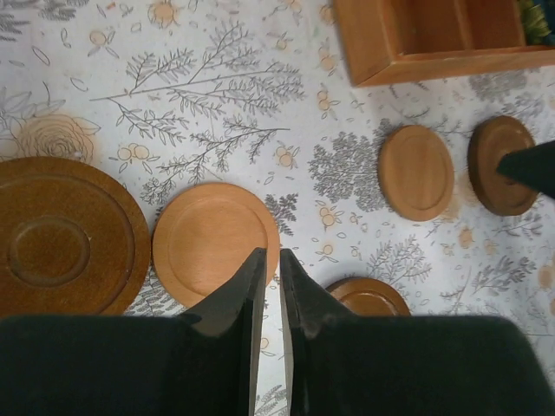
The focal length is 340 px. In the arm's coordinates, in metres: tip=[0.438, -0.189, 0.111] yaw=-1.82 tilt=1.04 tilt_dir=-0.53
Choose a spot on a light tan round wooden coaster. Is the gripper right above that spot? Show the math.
Light tan round wooden coaster: at (211, 227)
Going straight down, the gripper lands at: (217, 251)
Offset right in the image ≈ -0.005 m
Offset up in the image ≈ 0.016 m
Image right, in the arm's axes = (cos(yaw), sin(yaw)) = (cos(-1.82), sin(-1.82)) = (-0.247, -0.969)
Image up, in the arm's axes = (-sin(yaw), cos(yaw)) = (0.969, -0.247)
Move = offset right × image right + offset up × image up = -0.005 × (-0.247, -0.969) + 0.016 × (0.969, -0.247) = (0.017, 0.001) m
Target = tip + move = (0.438, -0.189) + (0.017, 0.001) = (0.455, -0.188) m
Length of the move = √(0.017² + 0.001²) = 0.017 m
Lined up (within 0.02 m)? 0.017 < 0.02, so yes
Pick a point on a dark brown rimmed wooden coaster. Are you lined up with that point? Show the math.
Dark brown rimmed wooden coaster: at (368, 296)
Going straight down, the gripper lands at: (217, 251)
Offset right in the image ≈ 0.125 m
Offset up in the image ≈ -0.037 m
Image right, in the arm's axes = (cos(yaw), sin(yaw)) = (cos(-1.82), sin(-1.82)) = (-0.247, -0.969)
Image up, in the arm's axes = (-sin(yaw), cos(yaw)) = (0.969, -0.247)
Move = offset right × image right + offset up × image up = 0.125 × (-0.247, -0.969) + (-0.037) × (0.969, -0.247) = (-0.067, -0.112) m
Target = tip + move = (0.438, -0.189) + (-0.067, -0.112) = (0.371, -0.301) m
Length of the move = √((-0.067)² + (-0.112)²) = 0.131 m
Lined up (within 0.02 m)? 0.131 ≥ 0.02, so no
